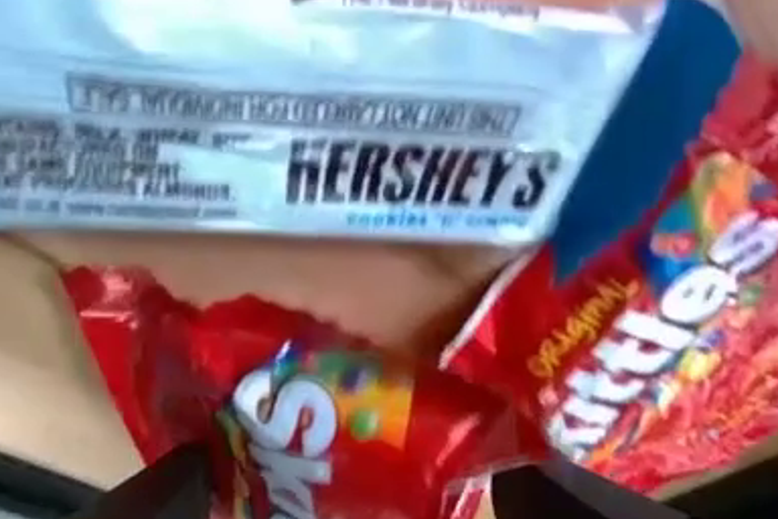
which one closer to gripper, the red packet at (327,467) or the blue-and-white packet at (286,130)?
The red packet
